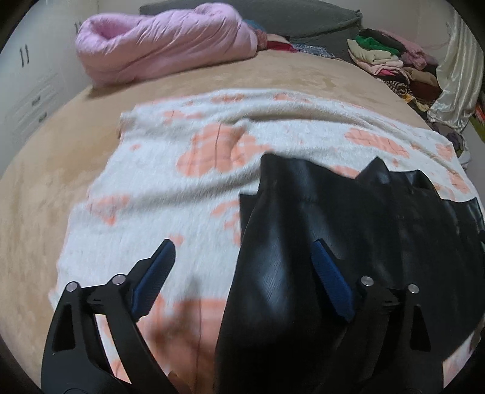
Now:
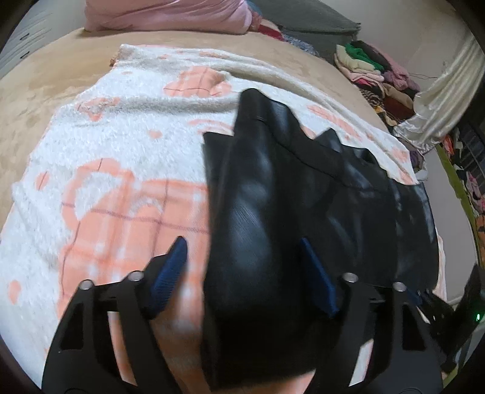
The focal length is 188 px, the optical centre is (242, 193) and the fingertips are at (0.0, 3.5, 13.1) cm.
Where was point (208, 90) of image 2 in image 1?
[228, 156]
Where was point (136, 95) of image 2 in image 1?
[145, 189]
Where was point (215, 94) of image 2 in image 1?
[237, 157]
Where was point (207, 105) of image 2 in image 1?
[229, 183]
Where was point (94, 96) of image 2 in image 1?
[104, 192]
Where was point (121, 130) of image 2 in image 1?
[138, 238]
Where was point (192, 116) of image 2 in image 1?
[215, 200]
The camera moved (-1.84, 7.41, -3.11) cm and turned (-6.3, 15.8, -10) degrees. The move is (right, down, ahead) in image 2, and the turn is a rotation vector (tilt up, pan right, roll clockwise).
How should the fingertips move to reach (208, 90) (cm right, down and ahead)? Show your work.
Same point in image 1: (228, 156)
Lens distortion: too large to triangulate
Depth by eye ≈ 24.2 cm
Right of the camera ≈ -4.9 cm
Down from the camera ≈ -15.1 cm
From the fingertips = (right, down, depth) − fingertips = (-4.9, -15.1, 24.2) − (0.0, 3.5, 13.1) = (-4.9, -18.6, 11.1) cm
Between the fingers? no
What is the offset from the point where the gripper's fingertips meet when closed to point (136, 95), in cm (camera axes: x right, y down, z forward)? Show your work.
Same point in image 1: (145, 189)
Lens distortion: too large to triangulate
Depth by eye ≈ 18.6 cm
Right of the camera ≈ -13.5 cm
Down from the camera ≈ -12.4 cm
From the fingertips = (right, down, depth) − fingertips = (-13.5, -12.4, 18.6) − (0.0, 3.5, 13.1) = (-13.5, -15.9, 5.5) cm
Between the fingers? no
